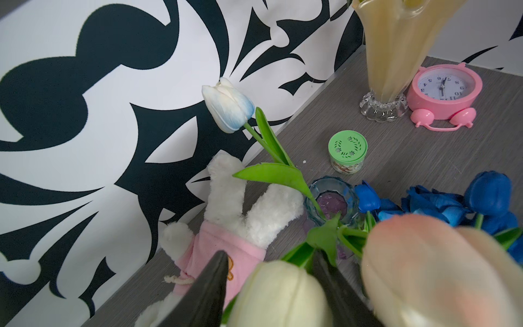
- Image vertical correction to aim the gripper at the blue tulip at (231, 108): Up
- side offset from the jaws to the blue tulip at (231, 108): Left: 0.03 meters
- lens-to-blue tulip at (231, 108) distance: 0.15 meters
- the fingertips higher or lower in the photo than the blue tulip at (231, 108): Lower
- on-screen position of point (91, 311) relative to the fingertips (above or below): Below
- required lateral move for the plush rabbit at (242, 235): Left
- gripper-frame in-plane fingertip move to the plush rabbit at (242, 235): Left: 0.04 meters; down: 0.15 meters
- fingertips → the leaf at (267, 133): 0.14 meters
